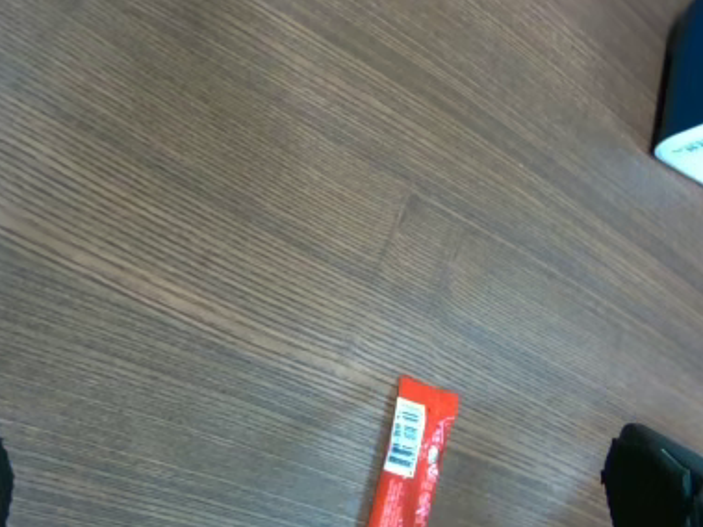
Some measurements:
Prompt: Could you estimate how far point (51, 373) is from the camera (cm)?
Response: 20.8cm

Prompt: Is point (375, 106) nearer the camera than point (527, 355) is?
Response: yes

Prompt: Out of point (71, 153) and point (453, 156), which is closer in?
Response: point (71, 153)

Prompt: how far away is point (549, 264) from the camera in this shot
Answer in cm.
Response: 33.8cm

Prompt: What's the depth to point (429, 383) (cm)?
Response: 29.3cm

